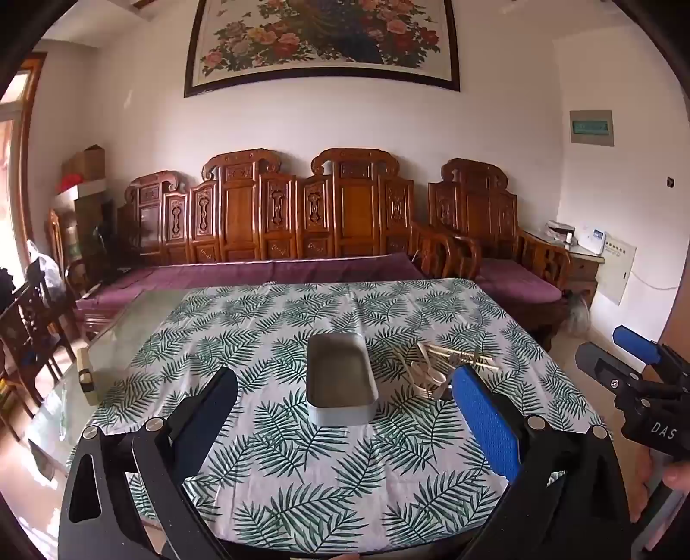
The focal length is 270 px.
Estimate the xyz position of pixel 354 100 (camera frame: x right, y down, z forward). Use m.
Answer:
(0.059, -1.160, 1.290)

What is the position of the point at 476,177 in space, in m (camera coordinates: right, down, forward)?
(0.861, -0.761, 1.467)

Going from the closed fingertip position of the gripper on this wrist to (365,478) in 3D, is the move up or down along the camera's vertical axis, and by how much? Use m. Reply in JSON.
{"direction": "down", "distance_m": 0.241}

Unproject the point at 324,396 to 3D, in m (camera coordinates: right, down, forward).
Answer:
(-0.040, 0.197, 0.480)

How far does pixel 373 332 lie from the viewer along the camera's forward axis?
0.676m

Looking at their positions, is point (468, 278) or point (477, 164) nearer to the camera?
point (468, 278)

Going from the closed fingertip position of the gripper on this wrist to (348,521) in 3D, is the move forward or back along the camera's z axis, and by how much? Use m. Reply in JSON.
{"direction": "forward", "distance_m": 0.129}

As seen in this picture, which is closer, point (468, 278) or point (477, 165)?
point (468, 278)

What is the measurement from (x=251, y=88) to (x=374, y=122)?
0.805 m

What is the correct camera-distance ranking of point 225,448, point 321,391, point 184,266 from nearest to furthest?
point 225,448, point 321,391, point 184,266

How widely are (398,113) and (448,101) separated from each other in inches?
14.66

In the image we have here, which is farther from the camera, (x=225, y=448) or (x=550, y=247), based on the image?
(x=550, y=247)

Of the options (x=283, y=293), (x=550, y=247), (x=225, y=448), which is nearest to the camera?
(x=225, y=448)

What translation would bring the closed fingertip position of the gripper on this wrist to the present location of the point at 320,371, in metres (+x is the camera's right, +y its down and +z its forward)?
(-0.052, 0.131, 0.412)

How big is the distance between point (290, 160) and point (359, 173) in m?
0.428

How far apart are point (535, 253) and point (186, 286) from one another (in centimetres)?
201.8

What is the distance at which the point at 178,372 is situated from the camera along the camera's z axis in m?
0.502

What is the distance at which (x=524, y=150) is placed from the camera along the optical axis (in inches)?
55.53

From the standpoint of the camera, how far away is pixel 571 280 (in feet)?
3.921

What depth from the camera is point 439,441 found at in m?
0.377

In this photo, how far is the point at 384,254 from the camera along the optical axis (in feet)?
5.128

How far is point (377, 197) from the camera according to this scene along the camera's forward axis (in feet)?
4.857

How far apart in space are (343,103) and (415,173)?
0.629 meters

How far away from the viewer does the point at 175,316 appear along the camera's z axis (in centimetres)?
72.1

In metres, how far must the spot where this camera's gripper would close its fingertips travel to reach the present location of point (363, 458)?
0.320

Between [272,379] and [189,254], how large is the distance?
135.5cm

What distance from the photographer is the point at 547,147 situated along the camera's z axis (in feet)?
4.552
